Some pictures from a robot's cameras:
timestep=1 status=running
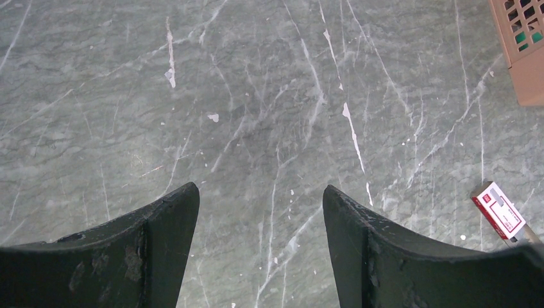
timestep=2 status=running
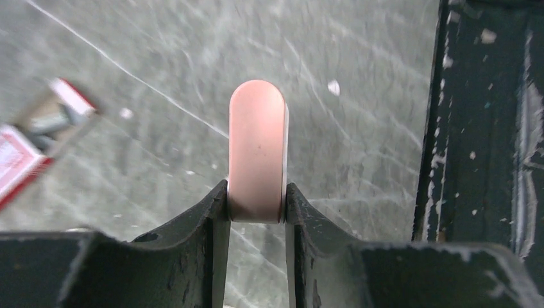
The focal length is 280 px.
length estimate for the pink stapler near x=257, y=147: 5.9 cm
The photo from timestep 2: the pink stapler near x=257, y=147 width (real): 2.3 cm
